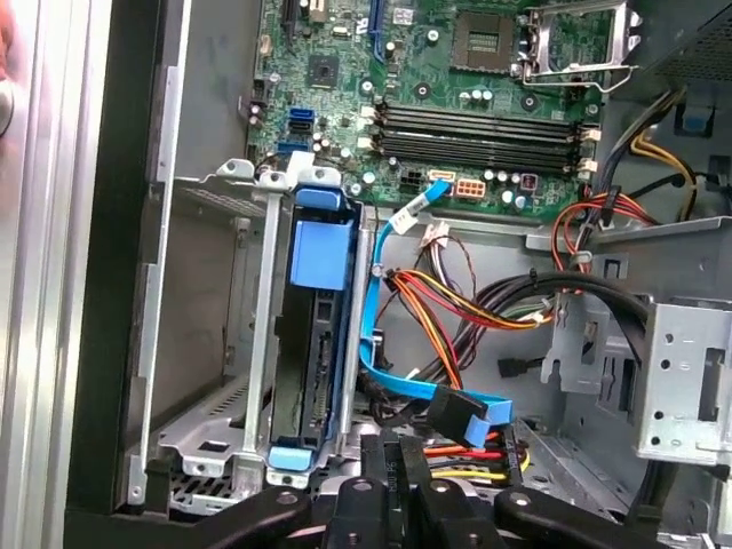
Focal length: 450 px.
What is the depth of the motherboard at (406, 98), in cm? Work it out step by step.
True span: about 24.2 cm
Opposite edges: (254, 85), (599, 116)
Apparent span = sqrt((599 - 254)^2 + (116 - 85)^2) = 346 px
Distance from the camera = focal length * true span / apparent span = 450 * 24.2 / 346 = 31.5 cm
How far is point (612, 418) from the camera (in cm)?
25.7
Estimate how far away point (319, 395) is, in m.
0.188
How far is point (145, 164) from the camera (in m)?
0.168
